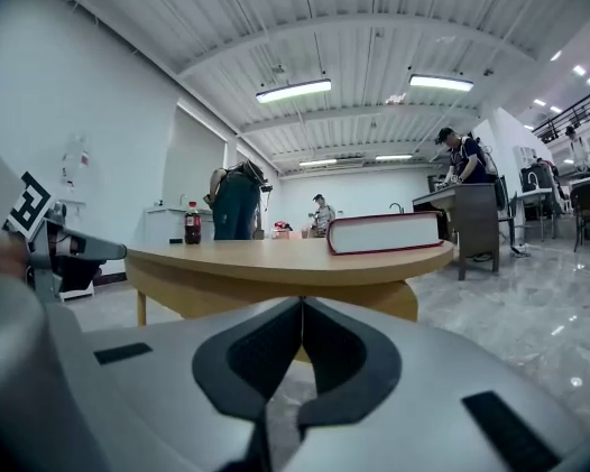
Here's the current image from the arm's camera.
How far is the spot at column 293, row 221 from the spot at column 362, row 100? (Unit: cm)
about 387.2 cm
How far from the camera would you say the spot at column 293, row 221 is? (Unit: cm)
about 544.5 cm
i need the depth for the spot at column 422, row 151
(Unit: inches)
about 149.7 in
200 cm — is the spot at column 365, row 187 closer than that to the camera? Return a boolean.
false
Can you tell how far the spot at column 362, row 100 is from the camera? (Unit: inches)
about 99.8 in
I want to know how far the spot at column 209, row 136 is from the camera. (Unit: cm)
about 292.0 cm
